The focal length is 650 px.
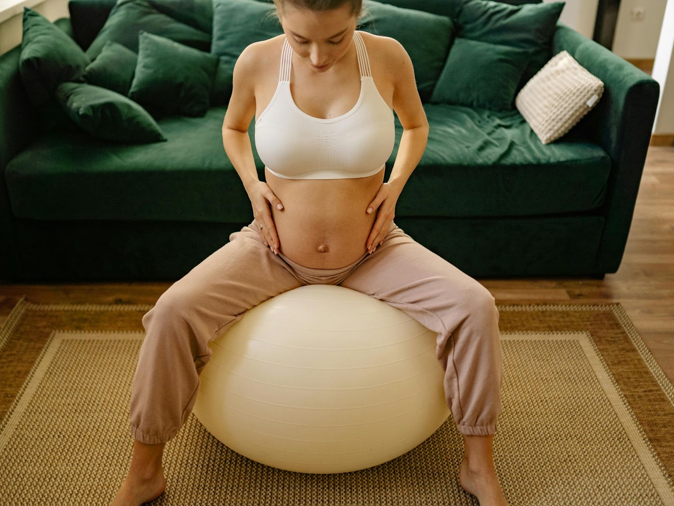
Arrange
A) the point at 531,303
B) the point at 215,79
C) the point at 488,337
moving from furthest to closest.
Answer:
the point at 215,79
the point at 531,303
the point at 488,337

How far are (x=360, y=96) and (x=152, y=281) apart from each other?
137 cm

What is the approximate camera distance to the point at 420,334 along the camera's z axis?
1535 millimetres

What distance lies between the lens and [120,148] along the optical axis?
2.41 m

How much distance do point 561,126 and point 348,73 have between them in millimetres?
1246

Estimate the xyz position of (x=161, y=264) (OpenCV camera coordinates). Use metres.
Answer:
(-0.66, 0.04, 2.46)

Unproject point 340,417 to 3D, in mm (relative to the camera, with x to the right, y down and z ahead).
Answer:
(7, 362, 1442)

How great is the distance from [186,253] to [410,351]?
1210mm

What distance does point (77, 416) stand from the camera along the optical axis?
1.84m

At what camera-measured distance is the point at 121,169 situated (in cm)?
229

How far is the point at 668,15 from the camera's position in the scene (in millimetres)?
3620

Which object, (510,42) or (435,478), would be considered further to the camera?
(510,42)

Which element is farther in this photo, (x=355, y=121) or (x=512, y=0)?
(x=512, y=0)

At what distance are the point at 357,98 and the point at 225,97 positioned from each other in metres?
1.50

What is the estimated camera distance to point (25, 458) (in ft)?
5.53

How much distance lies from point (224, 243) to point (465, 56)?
4.39ft

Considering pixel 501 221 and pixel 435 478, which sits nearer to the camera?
pixel 435 478

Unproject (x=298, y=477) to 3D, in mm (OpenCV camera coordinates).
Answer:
(-98, 565, 1646)

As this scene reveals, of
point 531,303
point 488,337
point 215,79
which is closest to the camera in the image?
point 488,337

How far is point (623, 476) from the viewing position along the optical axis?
65.2 inches

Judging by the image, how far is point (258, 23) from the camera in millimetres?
2825

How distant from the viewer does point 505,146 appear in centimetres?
245

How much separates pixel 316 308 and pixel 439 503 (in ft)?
1.83
